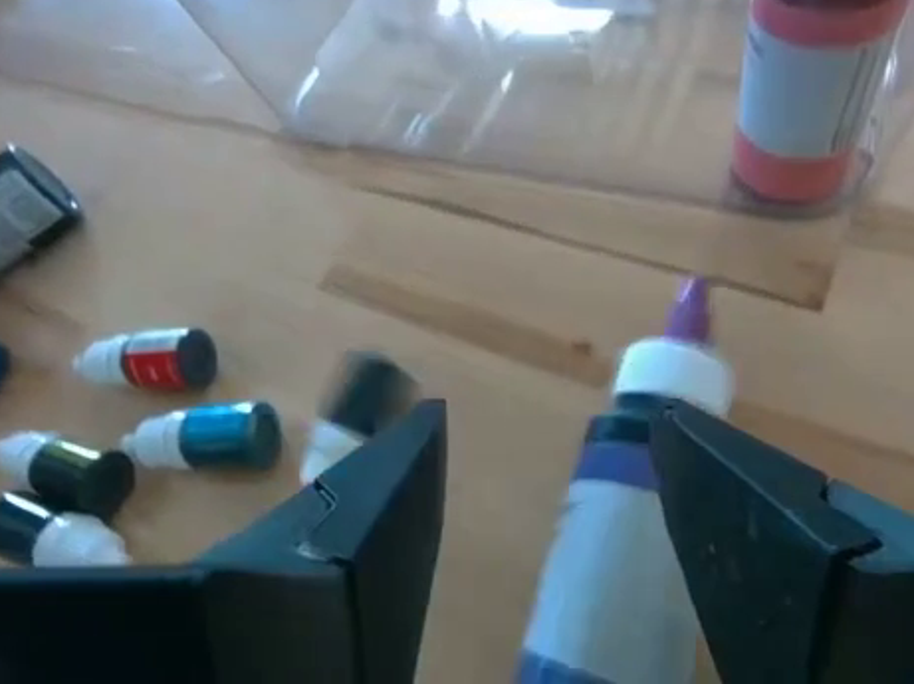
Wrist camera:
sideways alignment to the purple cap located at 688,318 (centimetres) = right: 4.1
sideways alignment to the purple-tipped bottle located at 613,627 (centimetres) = right: 1.2
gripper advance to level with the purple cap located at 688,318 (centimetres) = 7.4
